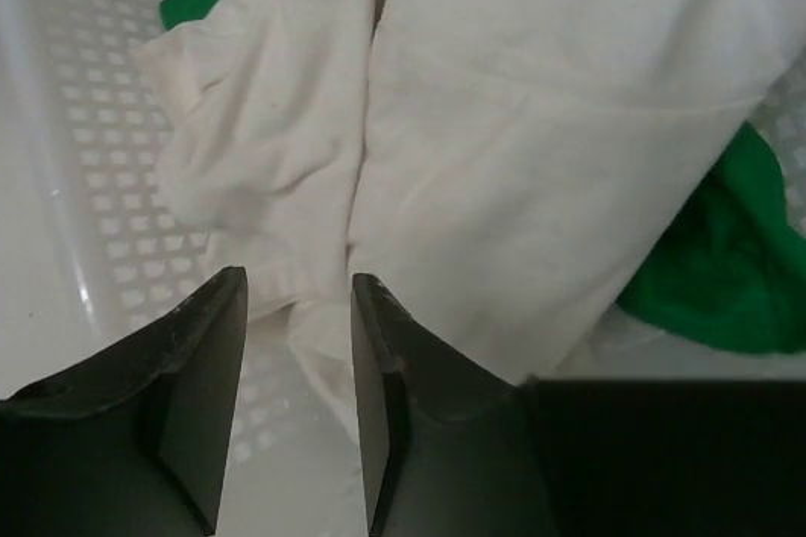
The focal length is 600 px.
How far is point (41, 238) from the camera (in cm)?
40.1
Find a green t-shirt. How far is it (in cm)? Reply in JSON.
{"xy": [721, 258], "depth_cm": 19.2}
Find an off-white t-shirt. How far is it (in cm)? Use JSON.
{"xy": [519, 123], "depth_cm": 18.2}
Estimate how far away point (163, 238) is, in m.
0.27
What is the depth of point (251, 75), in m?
0.25
